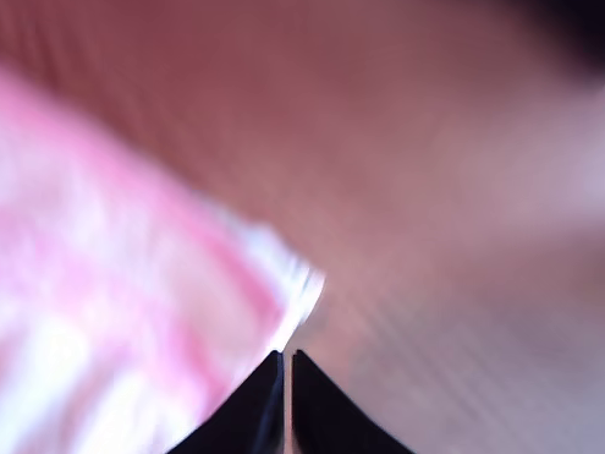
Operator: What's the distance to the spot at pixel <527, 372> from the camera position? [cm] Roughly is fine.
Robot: 21 cm.
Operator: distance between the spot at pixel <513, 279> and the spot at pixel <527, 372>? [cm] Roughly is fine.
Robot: 4 cm.
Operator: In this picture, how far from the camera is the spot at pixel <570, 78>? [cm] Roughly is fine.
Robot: 24 cm.
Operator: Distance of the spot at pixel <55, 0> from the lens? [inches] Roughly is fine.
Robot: 9 in.
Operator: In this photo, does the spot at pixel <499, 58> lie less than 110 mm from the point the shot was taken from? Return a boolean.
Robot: False
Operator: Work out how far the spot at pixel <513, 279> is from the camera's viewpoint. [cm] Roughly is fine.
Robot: 22 cm.
